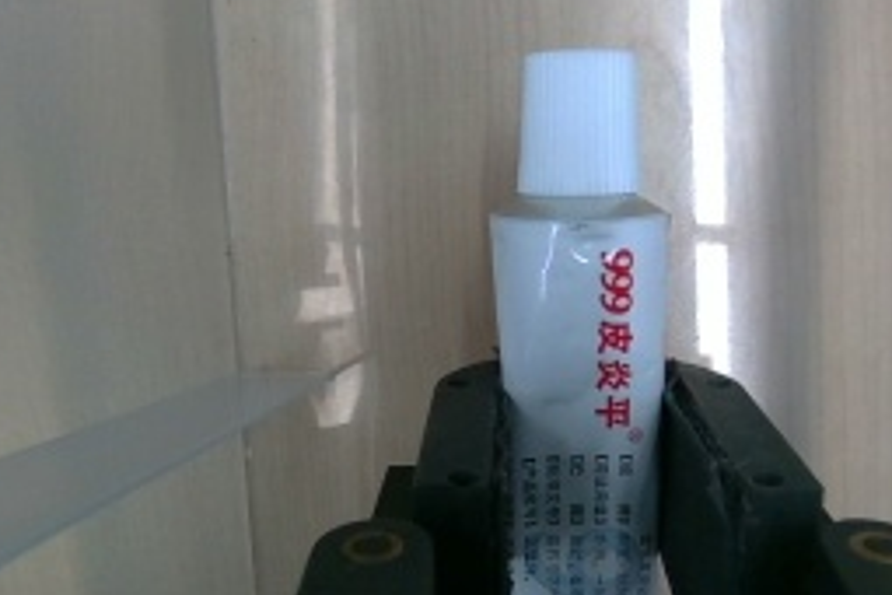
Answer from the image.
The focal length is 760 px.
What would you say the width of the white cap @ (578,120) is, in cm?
1.3 cm.

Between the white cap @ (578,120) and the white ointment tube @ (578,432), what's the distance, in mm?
35 mm.

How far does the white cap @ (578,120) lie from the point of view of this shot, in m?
0.085 m.

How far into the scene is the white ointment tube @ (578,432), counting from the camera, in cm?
8.7 cm.

